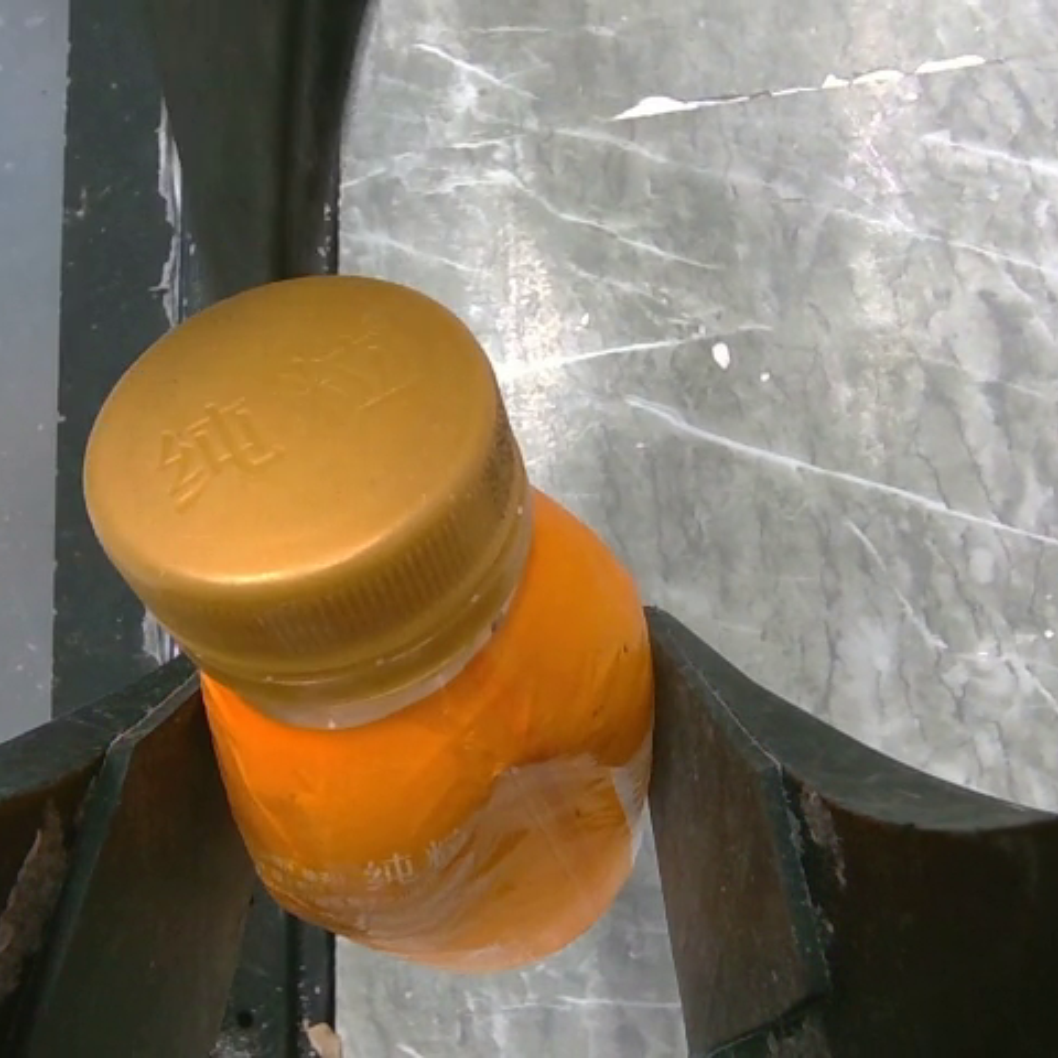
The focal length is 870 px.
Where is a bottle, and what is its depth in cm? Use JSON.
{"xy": [417, 644], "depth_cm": 7.9}
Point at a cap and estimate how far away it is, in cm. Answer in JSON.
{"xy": [305, 479], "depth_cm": 7.2}
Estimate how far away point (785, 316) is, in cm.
26.9
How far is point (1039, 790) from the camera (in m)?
0.240
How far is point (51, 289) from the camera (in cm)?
34.4
